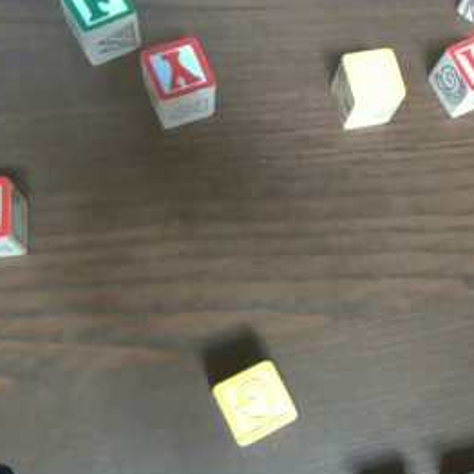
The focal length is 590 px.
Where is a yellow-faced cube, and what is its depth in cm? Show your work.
Pixel: (255, 406)
Opposite edges: (241, 373), (269, 432)
Size in pixels = sqrt((269 - 241)^2 + (432 - 373)^2) = 65 px
True size: about 3.0 cm
Depth = focal length * true size / size in pixels = 590 * 3.0 / 65 = 27.2 cm
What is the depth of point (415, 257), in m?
0.330
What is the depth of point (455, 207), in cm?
34.1
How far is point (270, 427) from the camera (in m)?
0.269
